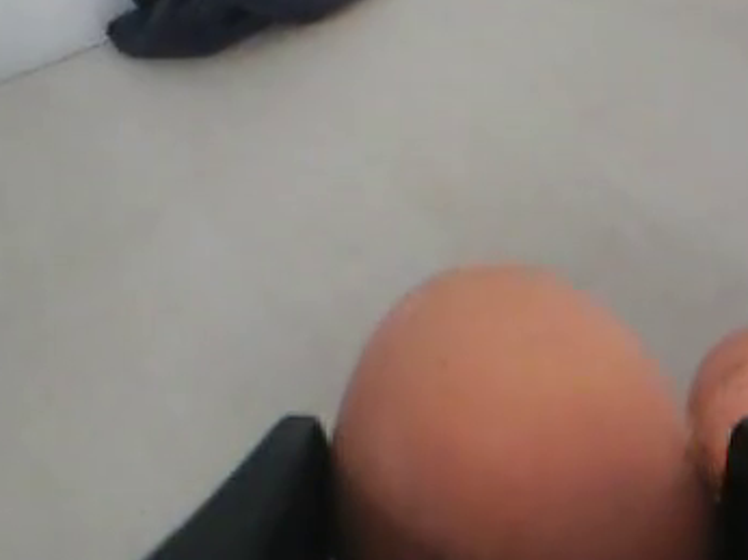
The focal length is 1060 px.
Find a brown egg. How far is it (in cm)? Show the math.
Pixel: (526, 552)
Endpoints: (337, 527), (713, 514)
Span in pixels = √((713 - 337)² + (527 - 514)²) = 376 px
Real span ≈ 3.7 cm
Distance from the camera = focal length × real span / span in pixels = 1060 × 3.7 / 376 = 10.4 cm
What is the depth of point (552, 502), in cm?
9.6
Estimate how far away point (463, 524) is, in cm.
9.6
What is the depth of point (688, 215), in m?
0.49
